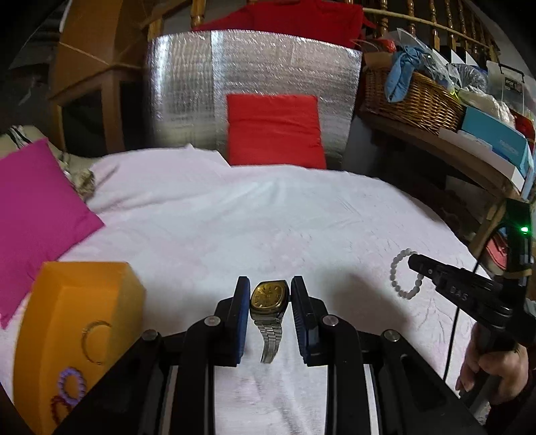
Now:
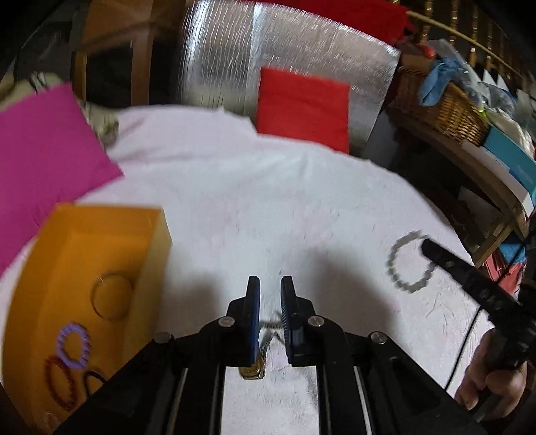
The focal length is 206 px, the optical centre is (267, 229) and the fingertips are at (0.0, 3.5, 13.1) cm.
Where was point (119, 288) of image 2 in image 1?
[104, 335]
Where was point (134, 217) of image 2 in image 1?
[106, 271]
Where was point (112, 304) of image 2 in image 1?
[100, 350]
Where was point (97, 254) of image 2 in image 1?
[84, 306]
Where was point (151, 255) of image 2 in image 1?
[124, 306]
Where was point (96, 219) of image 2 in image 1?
[78, 274]
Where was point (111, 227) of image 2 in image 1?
[91, 281]
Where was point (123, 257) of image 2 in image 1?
[103, 308]
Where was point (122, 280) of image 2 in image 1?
[106, 328]
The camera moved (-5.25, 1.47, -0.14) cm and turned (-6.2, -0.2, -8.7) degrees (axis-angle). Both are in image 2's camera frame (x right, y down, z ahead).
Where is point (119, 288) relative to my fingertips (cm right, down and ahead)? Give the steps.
Match in image 1: (104, 335)
Lens distortion: too large to triangulate
Depth ≈ 19.0 cm
Right of the camera ≈ -17.6 cm
Down from the camera ≈ 7.0 cm
Offset = (right, down, depth) - fingertips = (-17.6, 7.0, 19.0) - (0.0, 3.5, 13.1) = (-17.6, 3.5, 5.9) cm
Between the fingers? no
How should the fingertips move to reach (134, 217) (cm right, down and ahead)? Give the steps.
Match in image 1: (106, 271)
Lens distortion: too large to triangulate
Depth ≈ 21.2 cm
Right of the camera ≈ -16.2 cm
Down from the camera ≈ -1.4 cm
Offset = (right, down, depth) - fingertips = (-16.2, -1.4, 21.2) - (0.0, 3.5, 13.1) = (-16.2, -4.9, 8.1) cm
Between the fingers? no
